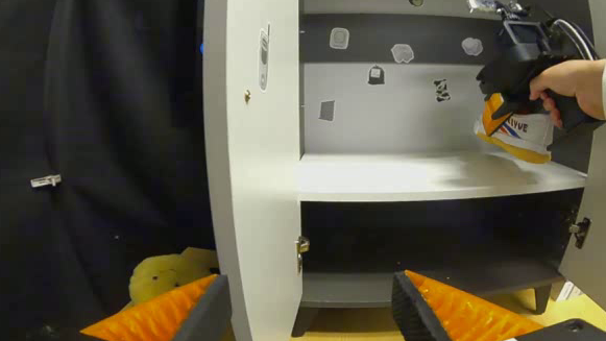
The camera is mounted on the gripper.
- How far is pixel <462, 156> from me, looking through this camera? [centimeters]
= 62.3
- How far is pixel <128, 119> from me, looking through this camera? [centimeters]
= 80.5
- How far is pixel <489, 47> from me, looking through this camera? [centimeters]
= 60.5
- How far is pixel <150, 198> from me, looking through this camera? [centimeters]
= 87.1
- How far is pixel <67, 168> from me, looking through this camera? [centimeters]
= 76.2
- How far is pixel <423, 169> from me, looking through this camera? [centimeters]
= 54.1
